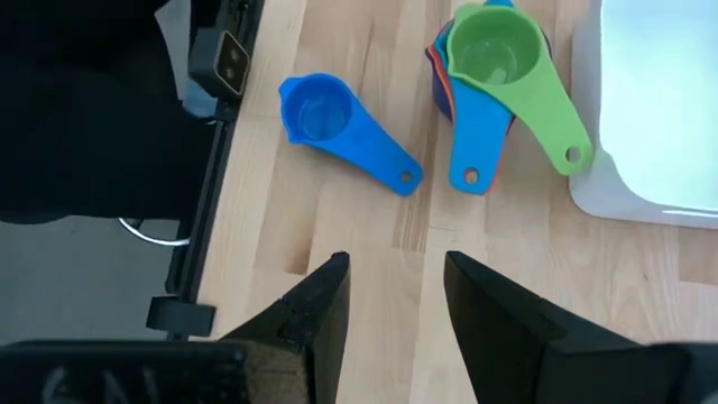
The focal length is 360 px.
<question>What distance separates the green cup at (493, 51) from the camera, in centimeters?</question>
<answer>Its depth is about 28.1 centimeters.</answer>
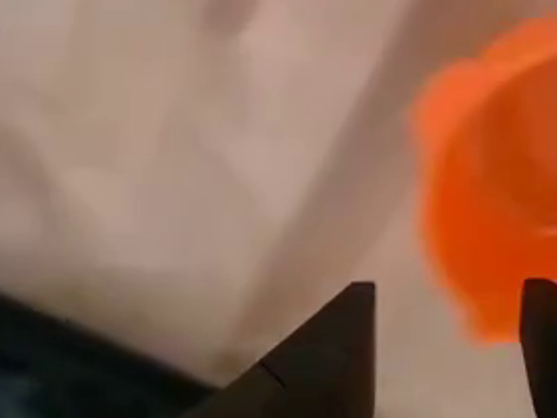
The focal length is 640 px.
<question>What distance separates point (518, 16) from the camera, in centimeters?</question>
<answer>Its depth is about 16.1 centimeters.</answer>
